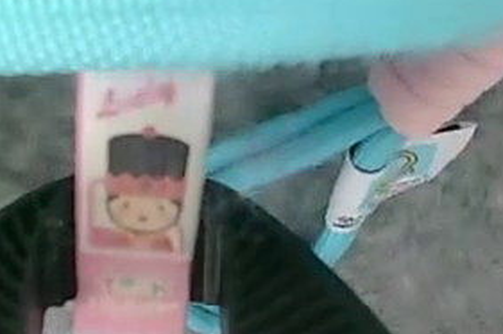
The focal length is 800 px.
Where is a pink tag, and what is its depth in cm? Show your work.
Position in the image: (131, 249)
Opposite edges: (74, 204), (199, 211)
Size in the image = sqrt((199 - 74)**2 + (211 - 204)**2) = 125 px
Physical size ~ 1.8 cm
Depth = focal length * physical size / size in the image = 800 * 1.8 / 125 = 11.5 cm
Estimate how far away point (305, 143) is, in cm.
17.2
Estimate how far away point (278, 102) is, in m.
0.174
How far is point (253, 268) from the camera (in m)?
0.111
